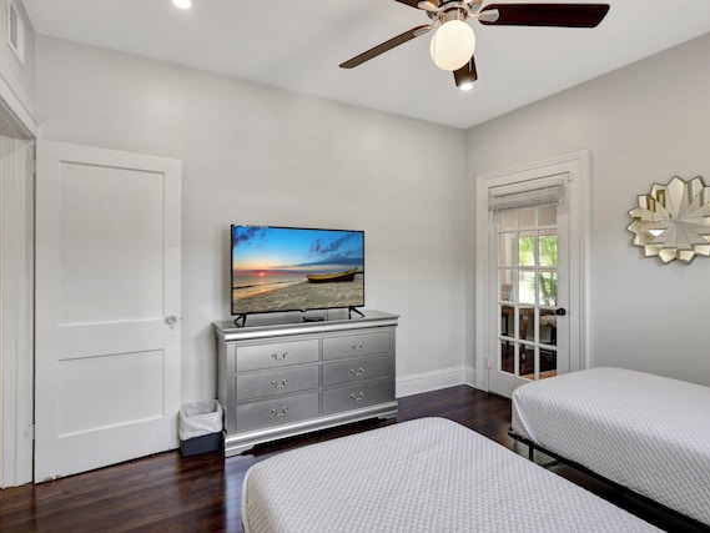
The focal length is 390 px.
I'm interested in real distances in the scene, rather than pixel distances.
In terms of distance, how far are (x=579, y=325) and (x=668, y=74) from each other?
1.91m

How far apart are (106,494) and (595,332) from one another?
141 inches

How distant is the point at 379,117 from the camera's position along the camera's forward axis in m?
3.77

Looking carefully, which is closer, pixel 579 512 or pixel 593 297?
pixel 579 512

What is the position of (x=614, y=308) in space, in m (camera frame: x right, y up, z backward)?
(2.00, -0.33, -3.03)

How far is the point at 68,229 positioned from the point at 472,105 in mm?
3393

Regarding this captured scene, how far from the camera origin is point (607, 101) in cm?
306

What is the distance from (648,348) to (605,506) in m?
2.15

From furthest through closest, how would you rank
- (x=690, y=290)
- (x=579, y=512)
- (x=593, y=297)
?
1. (x=593, y=297)
2. (x=690, y=290)
3. (x=579, y=512)

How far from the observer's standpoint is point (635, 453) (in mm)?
1812

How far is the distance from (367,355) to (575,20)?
2509 mm

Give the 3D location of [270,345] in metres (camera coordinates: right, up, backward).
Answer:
(-0.62, -0.57, -2.81)

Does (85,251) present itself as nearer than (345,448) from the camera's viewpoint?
No

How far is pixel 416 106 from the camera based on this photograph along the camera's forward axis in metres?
3.67

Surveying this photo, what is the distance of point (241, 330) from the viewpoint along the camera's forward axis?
2677 millimetres

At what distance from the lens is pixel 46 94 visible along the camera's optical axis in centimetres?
246

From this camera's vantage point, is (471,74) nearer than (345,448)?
No

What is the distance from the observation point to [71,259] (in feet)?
7.97

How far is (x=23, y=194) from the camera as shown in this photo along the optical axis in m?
2.32

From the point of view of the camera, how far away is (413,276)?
398cm

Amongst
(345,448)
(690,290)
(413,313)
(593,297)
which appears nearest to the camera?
(345,448)

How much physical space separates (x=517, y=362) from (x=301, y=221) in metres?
2.43

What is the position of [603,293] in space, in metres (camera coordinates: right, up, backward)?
(1.96, -0.22, -3.10)
